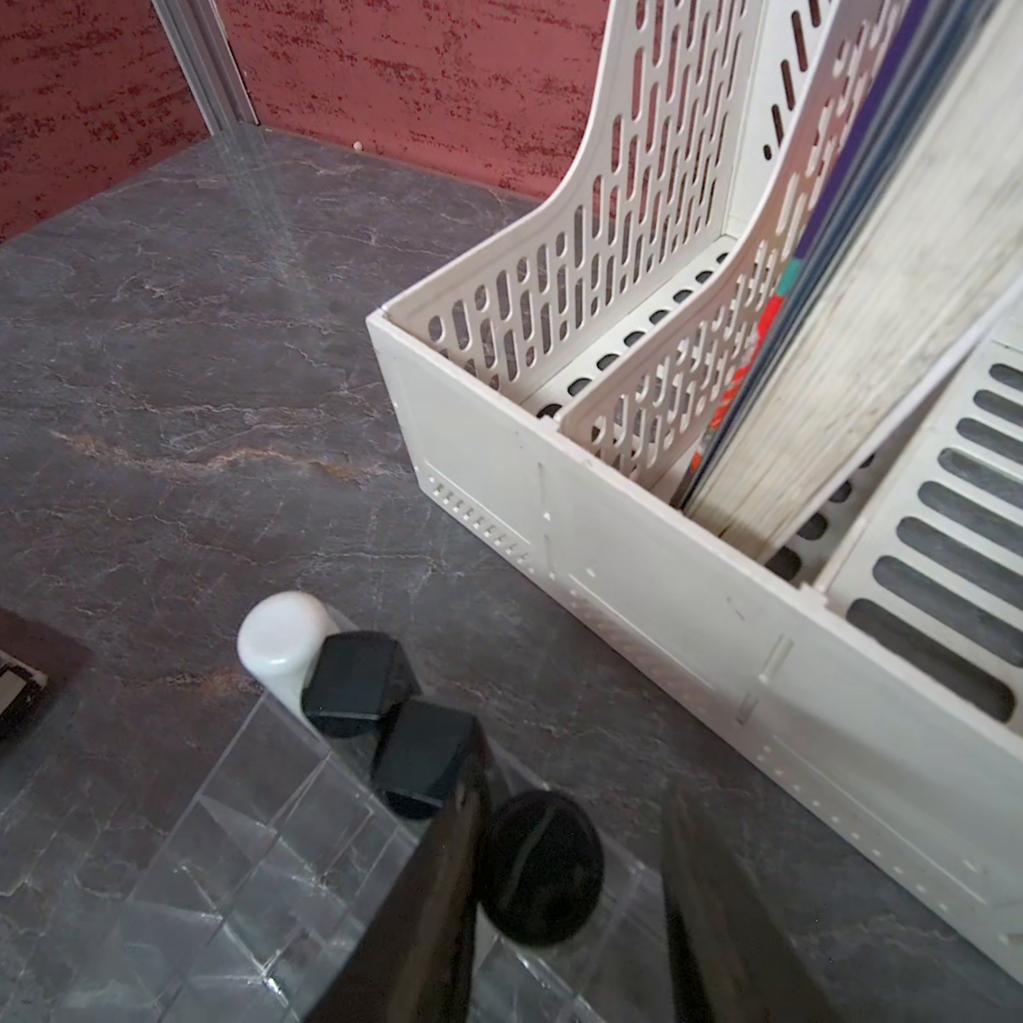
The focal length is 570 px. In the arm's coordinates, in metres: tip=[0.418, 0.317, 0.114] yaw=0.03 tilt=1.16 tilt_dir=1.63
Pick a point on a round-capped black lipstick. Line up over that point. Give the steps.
Round-capped black lipstick: at (541, 868)
Spot straight below the gripper: (565, 827)
Gap right in the image ≈ -0.002 m
Gap up in the image ≈ -0.007 m
Image right, in the arm's axes = (cos(yaw), sin(yaw)) = (cos(0.03), sin(0.03)) = (1.000, 0.030)
Image up, in the arm's axes = (-sin(yaw), cos(yaw)) = (-0.030, 1.000)
Move = gap right * image right + gap up * image up = -0.002 * (1.000, 0.030) + (-0.007) * (-0.030, 1.000) = (-0.002, -0.007) m
New position = tip + move = (0.418, 0.317) + (-0.002, -0.007) = (0.416, 0.310) m
Length of the move = sqrt((-0.002)^2 + (-0.007)^2) = 0.007 m
Lined up before moving (within 0.02 m)? 0.007 < 0.02, so yes
